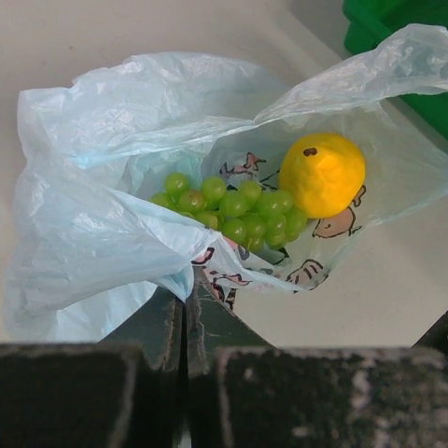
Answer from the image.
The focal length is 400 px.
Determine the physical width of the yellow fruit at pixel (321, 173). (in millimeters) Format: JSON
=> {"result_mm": 68}
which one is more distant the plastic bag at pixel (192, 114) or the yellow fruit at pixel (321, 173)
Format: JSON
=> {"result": "yellow fruit"}
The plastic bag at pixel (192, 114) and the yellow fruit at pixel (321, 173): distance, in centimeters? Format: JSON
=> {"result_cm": 11.5}
